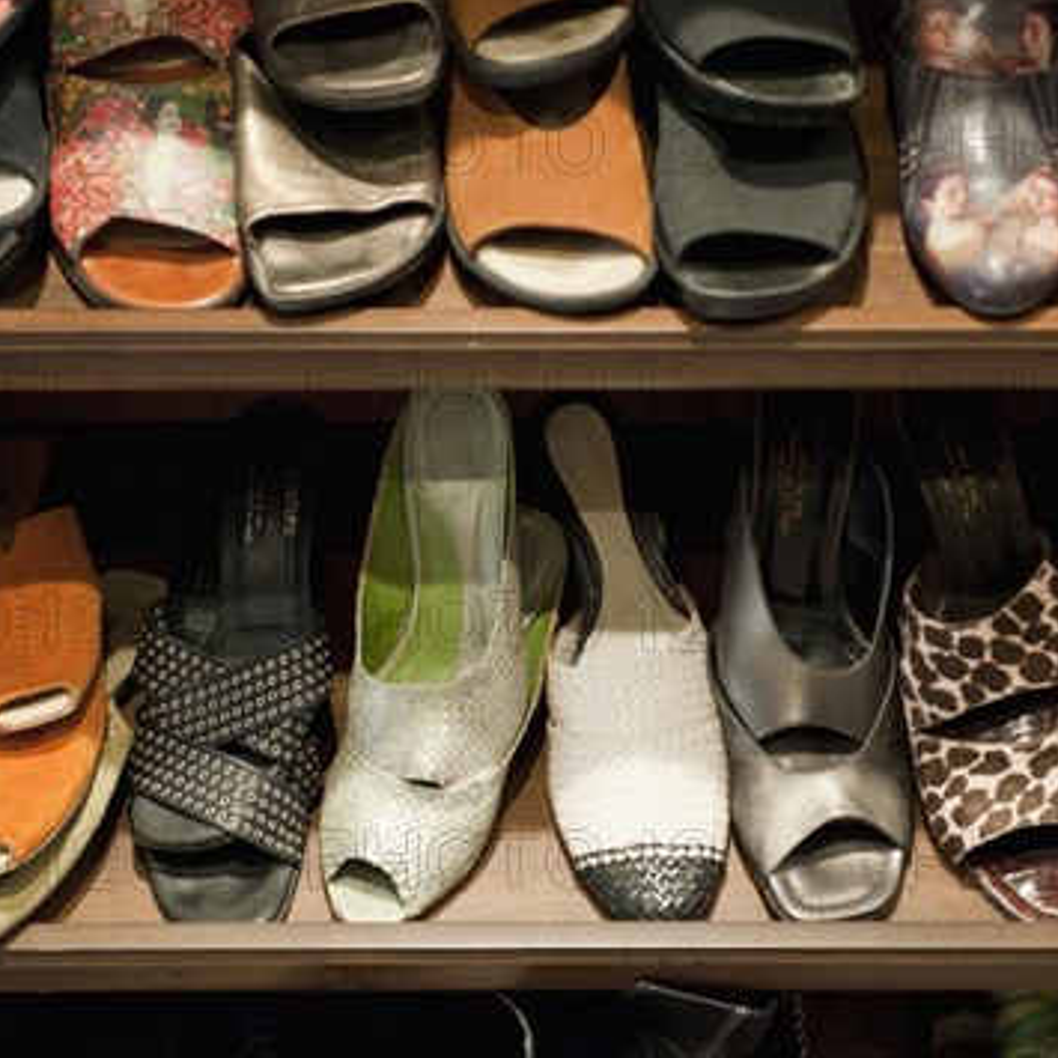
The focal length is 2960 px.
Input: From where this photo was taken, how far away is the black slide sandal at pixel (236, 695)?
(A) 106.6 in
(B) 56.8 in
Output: B
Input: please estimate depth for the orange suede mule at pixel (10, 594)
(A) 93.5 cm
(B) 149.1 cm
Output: B
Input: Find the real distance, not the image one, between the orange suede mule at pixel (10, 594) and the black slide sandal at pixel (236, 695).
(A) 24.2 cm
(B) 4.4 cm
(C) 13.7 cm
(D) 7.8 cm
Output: C
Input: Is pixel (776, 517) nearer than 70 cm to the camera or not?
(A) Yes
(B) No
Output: B
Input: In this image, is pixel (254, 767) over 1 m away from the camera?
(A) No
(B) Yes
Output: B
